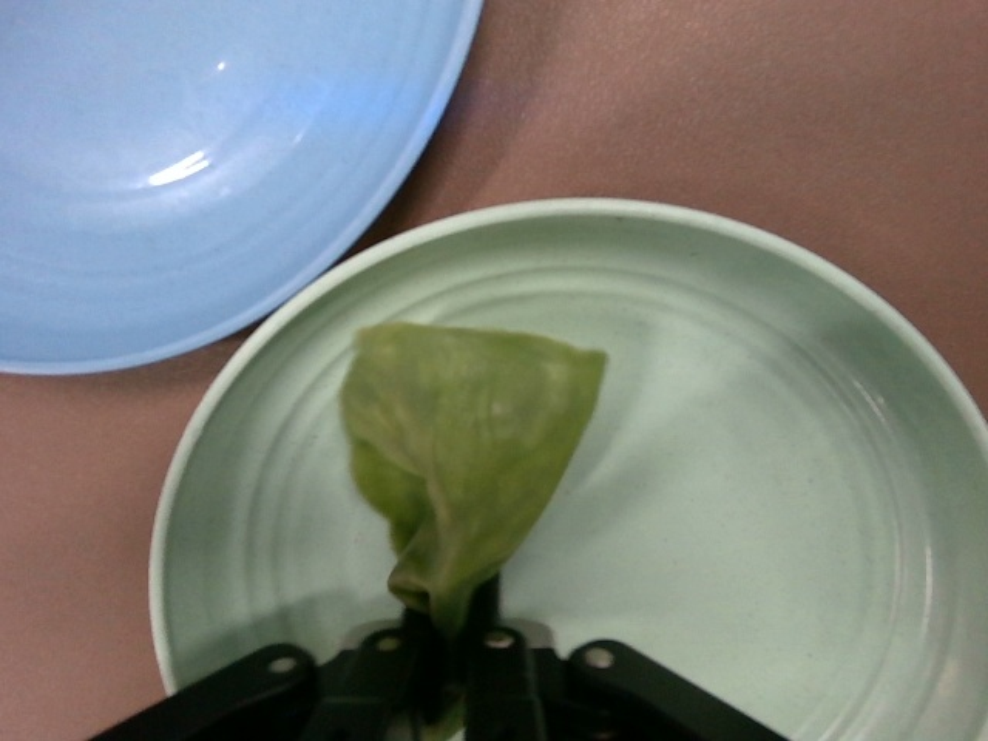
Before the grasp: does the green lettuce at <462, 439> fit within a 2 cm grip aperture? no
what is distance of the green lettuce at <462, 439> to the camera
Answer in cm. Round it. approx. 13 cm
